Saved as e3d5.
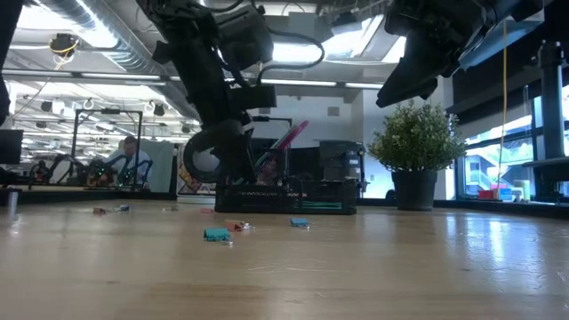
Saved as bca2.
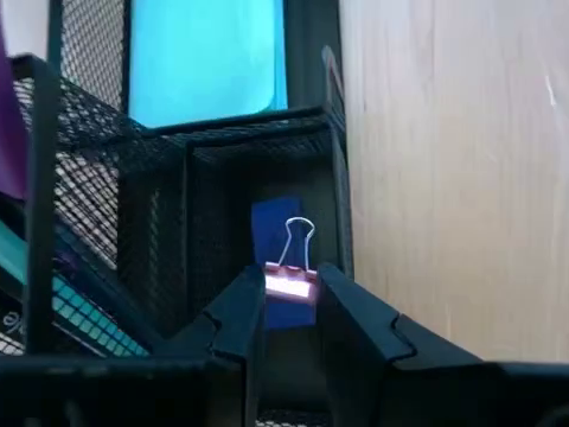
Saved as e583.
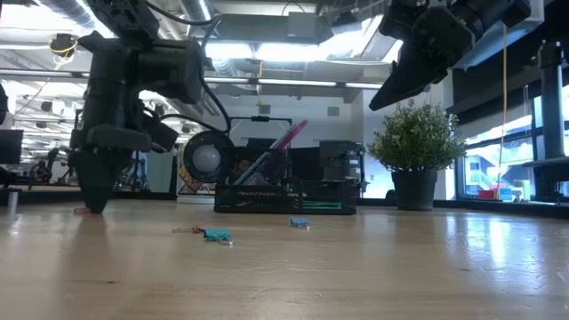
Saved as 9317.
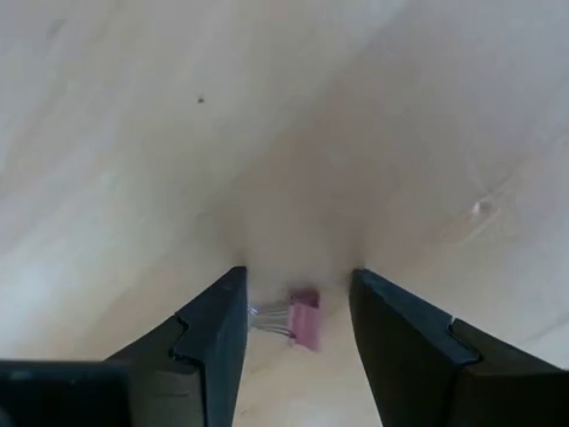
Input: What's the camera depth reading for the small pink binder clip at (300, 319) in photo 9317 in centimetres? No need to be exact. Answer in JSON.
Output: {"value_cm": 12}
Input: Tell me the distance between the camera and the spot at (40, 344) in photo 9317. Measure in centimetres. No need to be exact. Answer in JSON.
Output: {"value_cm": 13}
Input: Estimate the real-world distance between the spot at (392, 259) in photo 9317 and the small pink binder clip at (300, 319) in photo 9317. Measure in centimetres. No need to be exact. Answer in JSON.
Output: {"value_cm": 3}
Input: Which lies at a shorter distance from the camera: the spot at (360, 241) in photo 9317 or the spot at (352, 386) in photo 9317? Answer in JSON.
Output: {"value": "spot at (360, 241) in photo 9317"}
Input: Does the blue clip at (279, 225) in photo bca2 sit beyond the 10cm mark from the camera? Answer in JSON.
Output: {"value": true}
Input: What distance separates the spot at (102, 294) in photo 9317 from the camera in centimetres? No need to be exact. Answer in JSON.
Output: {"value_cm": 12}
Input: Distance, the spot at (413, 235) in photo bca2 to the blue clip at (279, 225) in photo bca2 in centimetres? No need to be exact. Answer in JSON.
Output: {"value_cm": 5}
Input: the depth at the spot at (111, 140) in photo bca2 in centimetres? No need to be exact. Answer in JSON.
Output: {"value_cm": 13}
